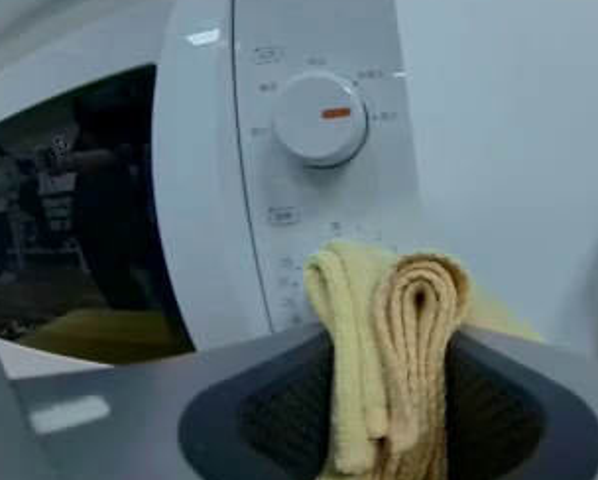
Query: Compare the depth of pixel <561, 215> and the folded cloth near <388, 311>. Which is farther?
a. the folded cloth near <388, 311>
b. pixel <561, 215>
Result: b
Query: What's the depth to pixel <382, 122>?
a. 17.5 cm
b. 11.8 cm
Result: b
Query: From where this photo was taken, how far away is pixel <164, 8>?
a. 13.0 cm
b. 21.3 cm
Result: a
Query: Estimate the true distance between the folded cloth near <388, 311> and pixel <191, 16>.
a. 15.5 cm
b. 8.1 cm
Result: a
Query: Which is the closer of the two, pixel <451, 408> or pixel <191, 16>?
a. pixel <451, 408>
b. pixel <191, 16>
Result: a
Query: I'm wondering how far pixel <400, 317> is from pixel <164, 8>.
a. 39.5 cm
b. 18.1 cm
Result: b
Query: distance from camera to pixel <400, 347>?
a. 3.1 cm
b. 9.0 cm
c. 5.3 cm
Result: b
